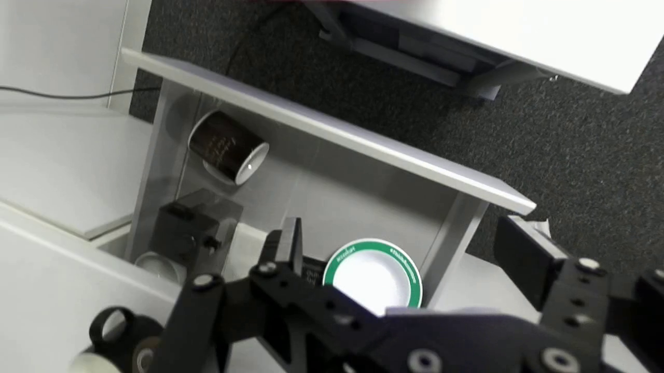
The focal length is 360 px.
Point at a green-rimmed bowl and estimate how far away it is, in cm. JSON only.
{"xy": [373, 275], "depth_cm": 63.8}
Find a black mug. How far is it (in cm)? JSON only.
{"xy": [134, 331], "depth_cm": 47.8}
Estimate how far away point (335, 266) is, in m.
0.609
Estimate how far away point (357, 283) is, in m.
0.641
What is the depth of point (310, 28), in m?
1.254
